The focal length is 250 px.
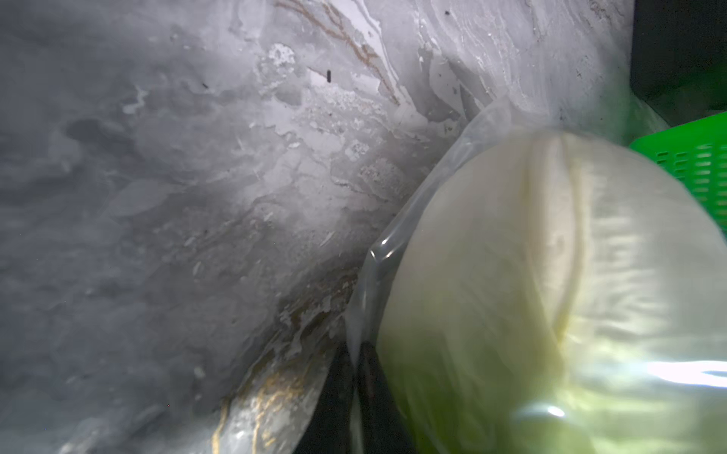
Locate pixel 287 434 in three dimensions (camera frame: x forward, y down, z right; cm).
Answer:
(9.9, 8.0, -2.7)

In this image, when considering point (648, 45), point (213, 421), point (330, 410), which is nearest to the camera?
point (330, 410)

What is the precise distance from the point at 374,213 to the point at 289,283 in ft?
0.15

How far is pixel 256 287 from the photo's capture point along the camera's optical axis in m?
0.09

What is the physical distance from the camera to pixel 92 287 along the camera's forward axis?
0.07 meters

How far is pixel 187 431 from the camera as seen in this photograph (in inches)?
3.25

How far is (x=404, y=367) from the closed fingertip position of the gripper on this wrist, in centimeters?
2.8

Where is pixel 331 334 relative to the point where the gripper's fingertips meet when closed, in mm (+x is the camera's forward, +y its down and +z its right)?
(11, -3, -12)

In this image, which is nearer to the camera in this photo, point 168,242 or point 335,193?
point 168,242

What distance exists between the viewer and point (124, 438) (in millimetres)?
75

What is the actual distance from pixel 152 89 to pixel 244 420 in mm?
107

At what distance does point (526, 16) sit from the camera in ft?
0.56

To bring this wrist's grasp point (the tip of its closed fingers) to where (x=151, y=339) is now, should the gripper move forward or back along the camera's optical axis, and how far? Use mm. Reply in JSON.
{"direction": "back", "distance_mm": 18}

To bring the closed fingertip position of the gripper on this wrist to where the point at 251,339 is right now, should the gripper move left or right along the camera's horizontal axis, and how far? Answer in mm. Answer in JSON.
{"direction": "left", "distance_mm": 38}

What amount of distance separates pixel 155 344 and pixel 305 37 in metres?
0.11

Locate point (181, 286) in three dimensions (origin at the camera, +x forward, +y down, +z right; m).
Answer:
(0.080, 0.021, -0.056)

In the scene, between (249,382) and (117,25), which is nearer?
(117,25)

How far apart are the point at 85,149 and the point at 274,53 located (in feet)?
0.20

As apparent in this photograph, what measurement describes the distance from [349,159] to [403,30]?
0.07m

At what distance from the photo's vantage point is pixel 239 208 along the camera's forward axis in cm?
8.8

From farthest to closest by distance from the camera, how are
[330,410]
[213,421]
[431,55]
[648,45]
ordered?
[648,45] > [431,55] > [213,421] > [330,410]

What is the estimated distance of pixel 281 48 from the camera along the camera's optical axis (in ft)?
0.30

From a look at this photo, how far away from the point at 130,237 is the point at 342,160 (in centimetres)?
7.4

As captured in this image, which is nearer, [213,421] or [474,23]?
[213,421]

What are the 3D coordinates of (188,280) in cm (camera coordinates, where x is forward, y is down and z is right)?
(8.1, 2.0, -5.4)

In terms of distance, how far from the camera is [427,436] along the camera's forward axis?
10.3 centimetres

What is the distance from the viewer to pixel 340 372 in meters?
0.08
